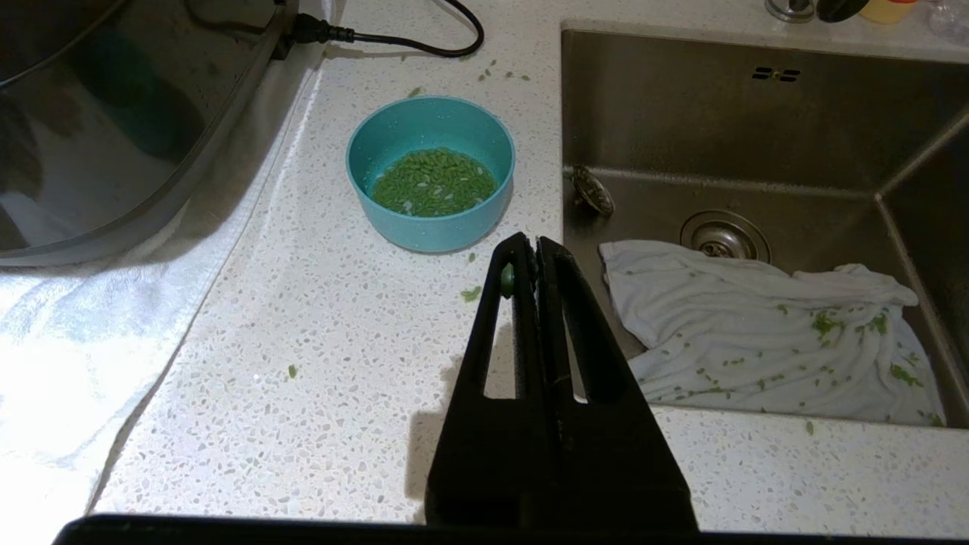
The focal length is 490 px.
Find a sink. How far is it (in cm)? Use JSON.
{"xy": [757, 113], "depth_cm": 53.0}
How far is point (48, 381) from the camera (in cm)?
27.1
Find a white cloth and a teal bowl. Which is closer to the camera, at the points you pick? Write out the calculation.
White cloth: pixel (765, 333), depth ≈ 49.5 cm
Teal bowl: pixel (432, 171), depth ≈ 34.5 cm
Comparison: 34.5 < 49.5
Closer to the camera: teal bowl
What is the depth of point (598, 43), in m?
0.48
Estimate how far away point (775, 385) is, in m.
0.47
